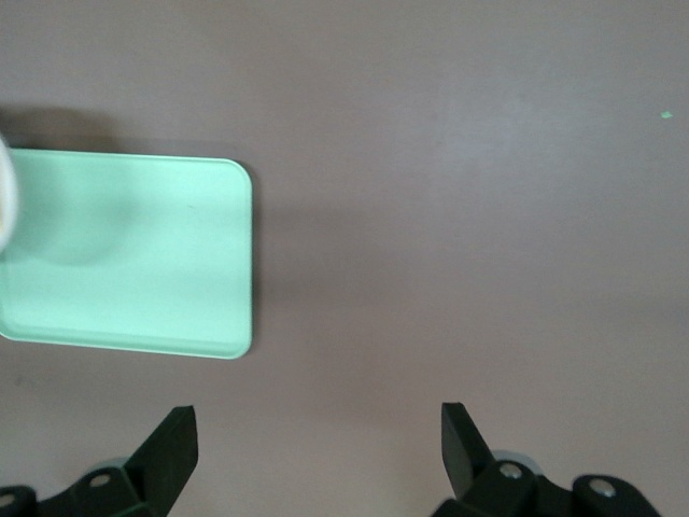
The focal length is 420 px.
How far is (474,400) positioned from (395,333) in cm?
14.1

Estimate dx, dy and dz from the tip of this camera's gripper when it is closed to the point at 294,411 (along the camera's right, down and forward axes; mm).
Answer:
(-64, 154, 422)

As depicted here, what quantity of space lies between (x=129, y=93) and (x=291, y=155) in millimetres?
216

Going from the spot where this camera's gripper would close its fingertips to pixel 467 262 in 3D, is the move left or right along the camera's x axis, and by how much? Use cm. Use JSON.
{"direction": "right", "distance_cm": 16.1}

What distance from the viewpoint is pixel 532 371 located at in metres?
0.541

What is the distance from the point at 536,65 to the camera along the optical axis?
1.523 ft

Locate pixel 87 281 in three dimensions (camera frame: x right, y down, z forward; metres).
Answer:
(-0.356, 0.029, 0.568)

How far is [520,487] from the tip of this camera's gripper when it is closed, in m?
0.084

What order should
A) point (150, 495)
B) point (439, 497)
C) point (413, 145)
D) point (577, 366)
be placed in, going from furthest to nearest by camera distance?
point (439, 497)
point (577, 366)
point (413, 145)
point (150, 495)

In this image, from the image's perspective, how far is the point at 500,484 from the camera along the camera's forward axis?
0.325 ft

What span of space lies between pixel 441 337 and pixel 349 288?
137 millimetres

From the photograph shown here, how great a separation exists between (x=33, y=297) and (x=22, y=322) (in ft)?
0.151

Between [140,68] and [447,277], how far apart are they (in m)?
0.458

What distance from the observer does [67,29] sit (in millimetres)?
503

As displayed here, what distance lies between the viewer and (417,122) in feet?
1.604

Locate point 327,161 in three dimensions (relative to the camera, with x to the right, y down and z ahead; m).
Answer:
(-0.024, -0.121, 0.508)

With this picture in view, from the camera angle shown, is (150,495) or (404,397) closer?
(150,495)

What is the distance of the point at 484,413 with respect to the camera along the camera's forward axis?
55.9 centimetres

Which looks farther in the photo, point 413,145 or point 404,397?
point 404,397

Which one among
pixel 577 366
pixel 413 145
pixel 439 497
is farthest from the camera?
pixel 439 497

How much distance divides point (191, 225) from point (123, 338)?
198 mm

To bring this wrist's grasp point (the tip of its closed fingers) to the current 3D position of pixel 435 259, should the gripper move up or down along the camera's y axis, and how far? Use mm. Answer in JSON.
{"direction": "up", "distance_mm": 61}

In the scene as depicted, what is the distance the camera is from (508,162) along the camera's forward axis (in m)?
0.489

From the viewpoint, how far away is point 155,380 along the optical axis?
1.955ft

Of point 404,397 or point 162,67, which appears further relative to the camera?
point 404,397

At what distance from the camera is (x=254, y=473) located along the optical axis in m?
0.613

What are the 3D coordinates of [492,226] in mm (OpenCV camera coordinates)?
(177, -41, 506)
